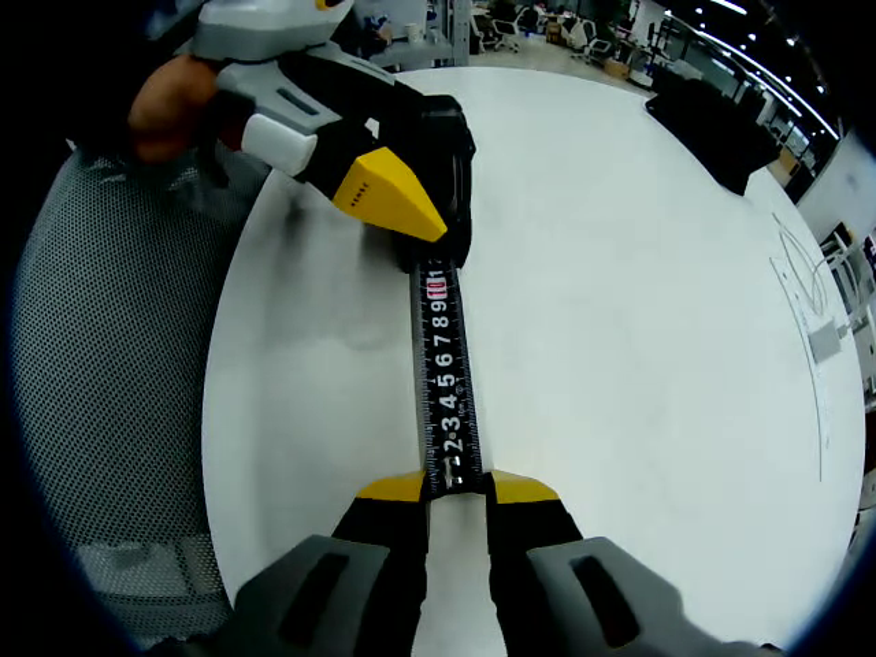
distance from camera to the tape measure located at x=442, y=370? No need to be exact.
0.13 m
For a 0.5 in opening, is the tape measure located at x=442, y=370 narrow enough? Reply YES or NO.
NO
